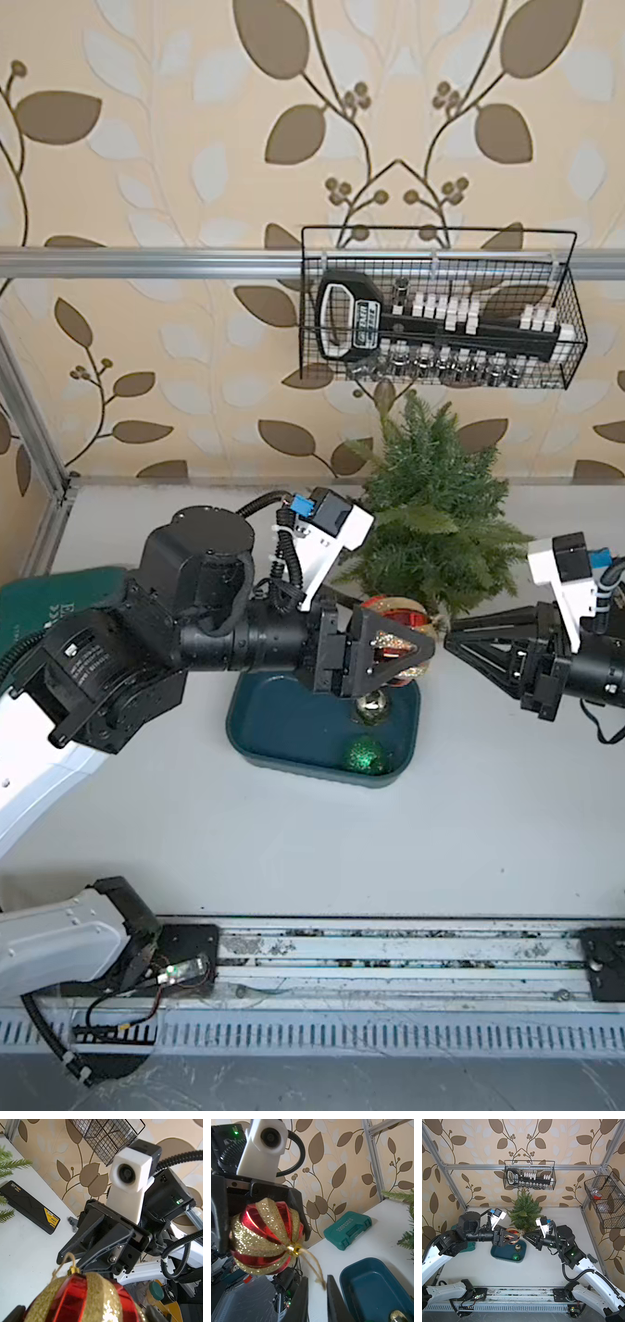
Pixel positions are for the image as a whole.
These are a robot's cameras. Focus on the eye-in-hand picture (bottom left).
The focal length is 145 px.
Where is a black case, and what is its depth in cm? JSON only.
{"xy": [31, 1207], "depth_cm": 57.9}
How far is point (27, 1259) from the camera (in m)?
0.494
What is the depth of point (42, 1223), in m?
0.579
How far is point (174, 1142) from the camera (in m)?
0.518
